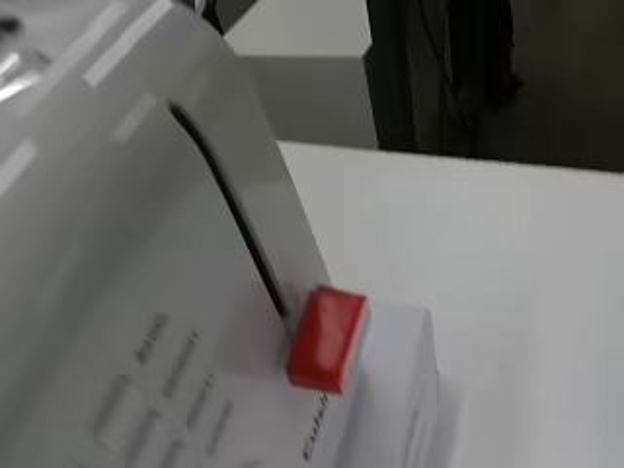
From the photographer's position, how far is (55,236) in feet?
0.349

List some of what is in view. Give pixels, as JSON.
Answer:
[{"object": "red lever", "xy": [326, 340]}]
